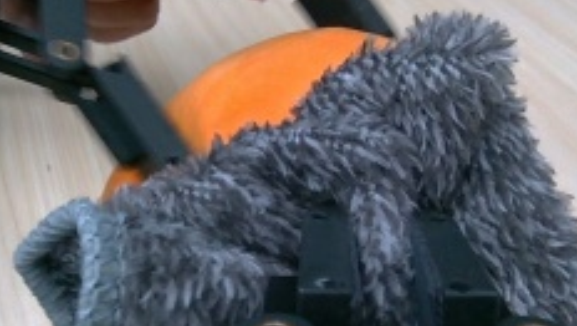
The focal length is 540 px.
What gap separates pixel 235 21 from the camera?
350mm

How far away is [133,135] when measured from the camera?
140mm

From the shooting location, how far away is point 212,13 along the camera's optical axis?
0.358m

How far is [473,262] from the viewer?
7.7 centimetres

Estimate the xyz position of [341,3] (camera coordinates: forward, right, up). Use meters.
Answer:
(0.175, 0.017, 0.050)

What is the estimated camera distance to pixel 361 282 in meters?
0.085

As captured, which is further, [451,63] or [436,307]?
[451,63]

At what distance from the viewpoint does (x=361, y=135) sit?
9.6 cm

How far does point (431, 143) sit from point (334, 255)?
3.1 cm

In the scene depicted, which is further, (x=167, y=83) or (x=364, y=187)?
(x=167, y=83)

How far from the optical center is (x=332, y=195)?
0.097 meters

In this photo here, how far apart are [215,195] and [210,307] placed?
0.021 meters

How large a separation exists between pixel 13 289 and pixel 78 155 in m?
0.077

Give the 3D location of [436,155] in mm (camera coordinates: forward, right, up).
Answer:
(97, 27, 1)

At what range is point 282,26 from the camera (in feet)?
1.124

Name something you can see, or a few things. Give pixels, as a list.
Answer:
- orange ball [259,83]

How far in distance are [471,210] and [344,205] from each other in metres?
0.024

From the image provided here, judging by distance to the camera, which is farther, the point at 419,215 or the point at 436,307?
the point at 419,215
